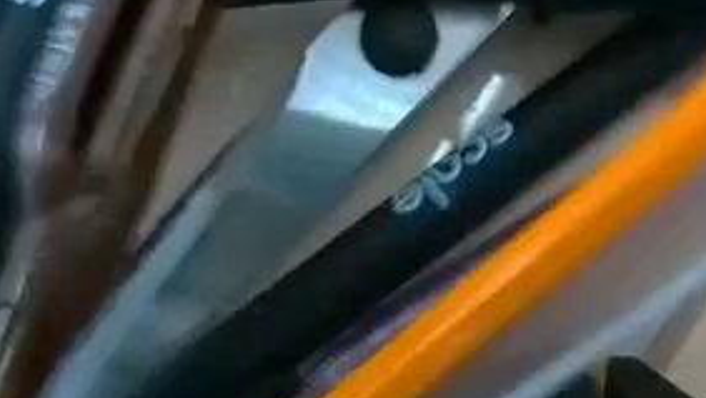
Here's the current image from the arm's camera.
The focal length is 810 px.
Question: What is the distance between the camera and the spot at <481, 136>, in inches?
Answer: Roughly 4.5 inches from the viewpoint.

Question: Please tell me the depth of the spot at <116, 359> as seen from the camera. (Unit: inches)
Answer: Maybe 4.8 inches.

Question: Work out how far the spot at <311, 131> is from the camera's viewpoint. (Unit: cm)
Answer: Approximately 12.6 centimetres.

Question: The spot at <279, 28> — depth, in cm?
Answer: Close to 13.2 centimetres.

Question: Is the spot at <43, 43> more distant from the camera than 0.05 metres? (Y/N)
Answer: Y

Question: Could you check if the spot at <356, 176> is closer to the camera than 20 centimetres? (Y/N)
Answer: Y

